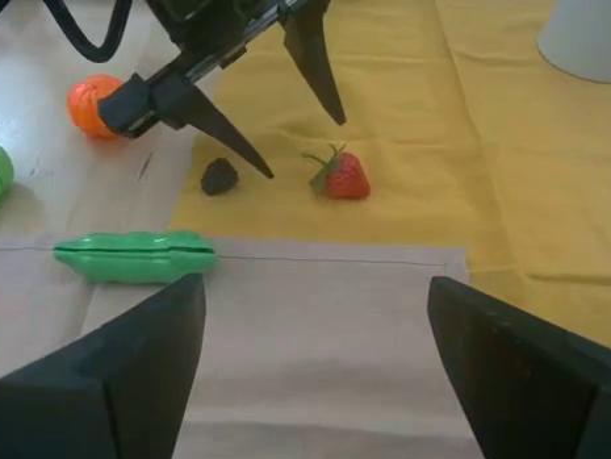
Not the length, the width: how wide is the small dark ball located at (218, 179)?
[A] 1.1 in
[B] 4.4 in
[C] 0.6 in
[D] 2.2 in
A

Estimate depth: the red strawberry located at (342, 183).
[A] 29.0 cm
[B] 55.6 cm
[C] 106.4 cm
A

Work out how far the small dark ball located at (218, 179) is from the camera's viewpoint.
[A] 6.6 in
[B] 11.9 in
B

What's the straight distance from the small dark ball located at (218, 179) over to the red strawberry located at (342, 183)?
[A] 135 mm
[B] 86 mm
B

